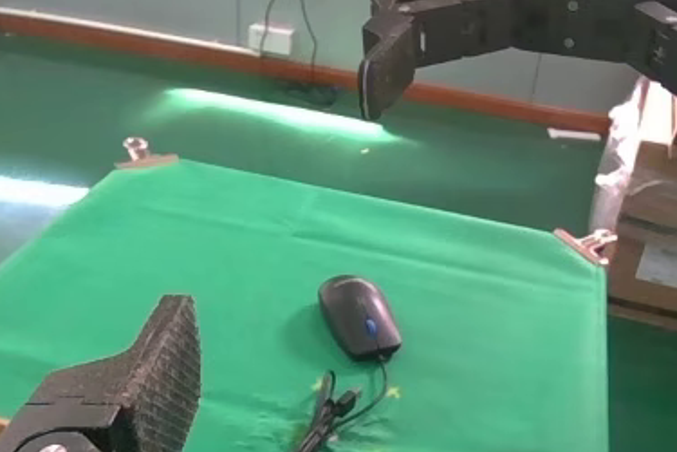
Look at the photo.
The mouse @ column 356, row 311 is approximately 5.7 centimeters in width.
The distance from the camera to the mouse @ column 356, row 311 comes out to 71.3 centimeters.
